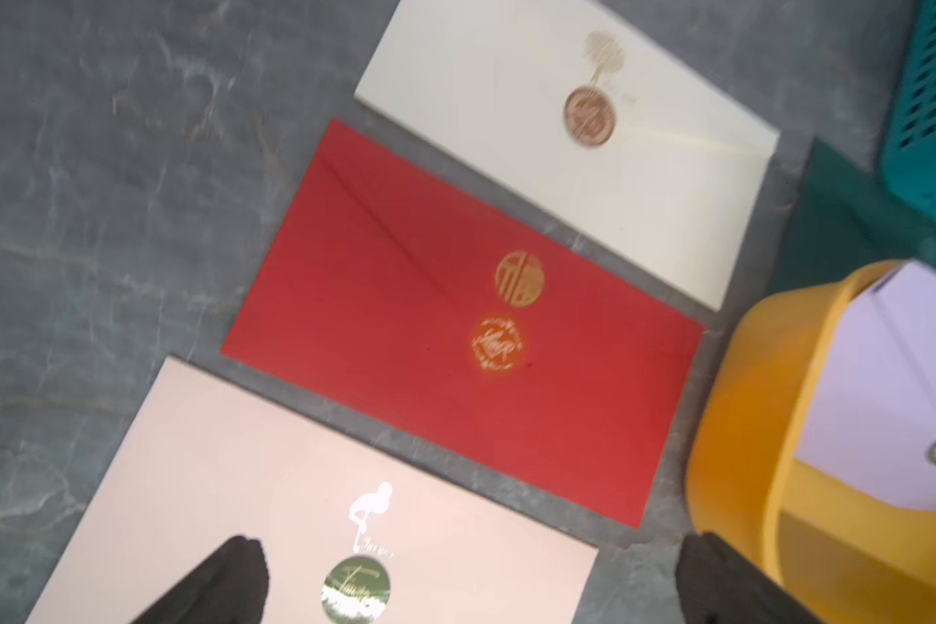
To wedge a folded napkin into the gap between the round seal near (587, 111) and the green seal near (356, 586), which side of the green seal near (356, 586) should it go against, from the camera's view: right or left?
Right
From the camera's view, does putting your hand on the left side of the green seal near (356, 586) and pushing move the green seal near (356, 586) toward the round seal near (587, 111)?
Yes
